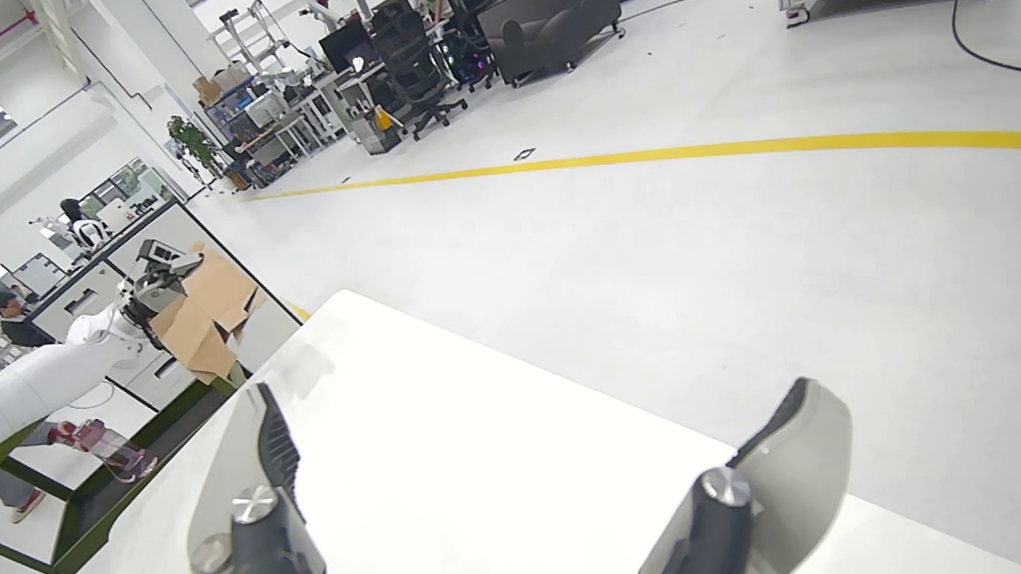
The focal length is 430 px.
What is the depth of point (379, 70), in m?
3.235
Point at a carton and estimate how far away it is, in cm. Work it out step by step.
Location: (195, 328)
Edges: (182, 363), (236, 267)
Apparent size = √((236 - 182)² + (363 - 267)²) = 110 px
Real size ≈ 17.3 cm
Depth = focal length · real size / apparent size = 430 · 17.3 / 110 = 67.6 cm
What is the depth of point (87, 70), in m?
4.181
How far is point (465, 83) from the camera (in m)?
4.081
